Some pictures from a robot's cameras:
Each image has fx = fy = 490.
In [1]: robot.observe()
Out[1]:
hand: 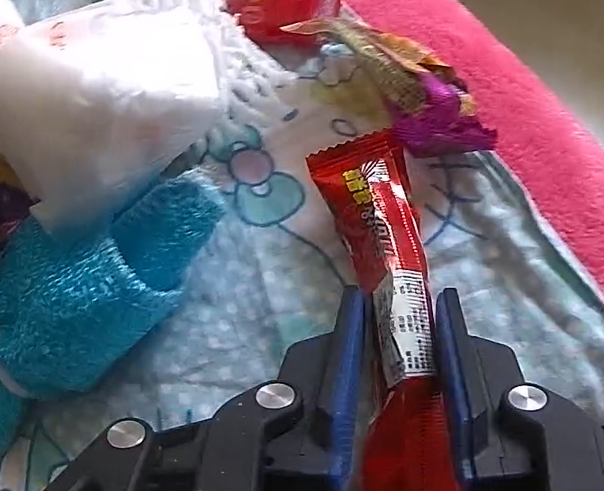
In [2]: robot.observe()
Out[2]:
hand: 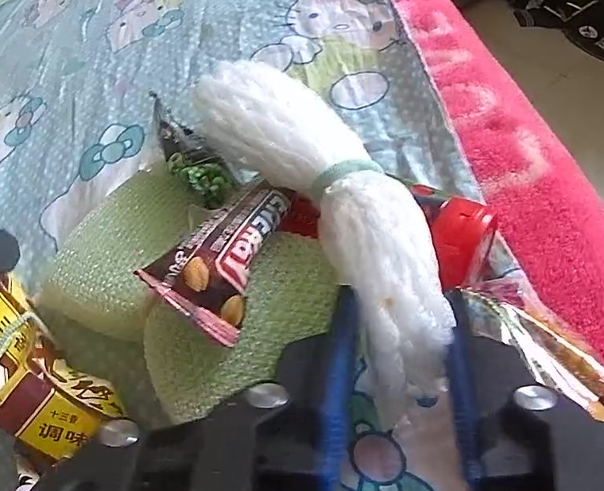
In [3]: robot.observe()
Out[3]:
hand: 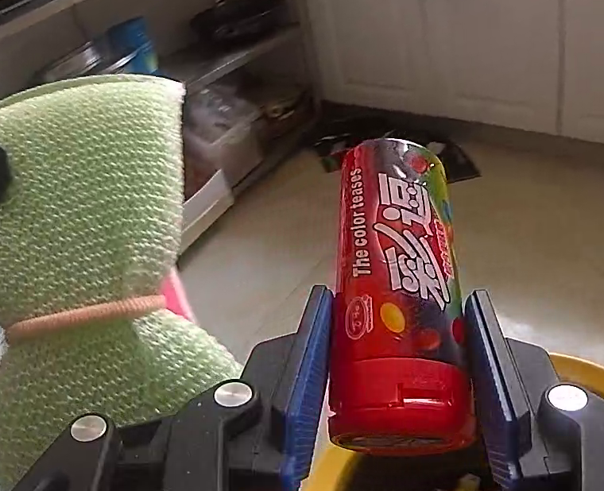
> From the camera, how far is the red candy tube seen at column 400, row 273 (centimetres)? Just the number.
11.4
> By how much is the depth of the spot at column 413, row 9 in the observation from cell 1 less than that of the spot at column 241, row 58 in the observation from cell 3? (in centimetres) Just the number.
117.1
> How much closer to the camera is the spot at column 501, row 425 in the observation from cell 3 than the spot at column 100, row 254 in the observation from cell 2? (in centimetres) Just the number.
9.6
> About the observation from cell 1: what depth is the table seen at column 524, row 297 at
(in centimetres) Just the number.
12.3
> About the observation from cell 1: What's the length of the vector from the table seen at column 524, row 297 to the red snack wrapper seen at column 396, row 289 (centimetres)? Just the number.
3.8
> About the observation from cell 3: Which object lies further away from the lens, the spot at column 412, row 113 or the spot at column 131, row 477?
spot at column 412, row 113
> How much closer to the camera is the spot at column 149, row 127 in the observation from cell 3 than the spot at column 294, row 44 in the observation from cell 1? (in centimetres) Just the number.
6.8
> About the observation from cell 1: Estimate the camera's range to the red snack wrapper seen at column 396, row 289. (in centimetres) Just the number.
11.7
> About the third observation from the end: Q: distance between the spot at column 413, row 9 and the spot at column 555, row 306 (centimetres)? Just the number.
14.9
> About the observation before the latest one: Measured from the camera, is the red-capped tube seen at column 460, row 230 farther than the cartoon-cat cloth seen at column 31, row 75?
Nope
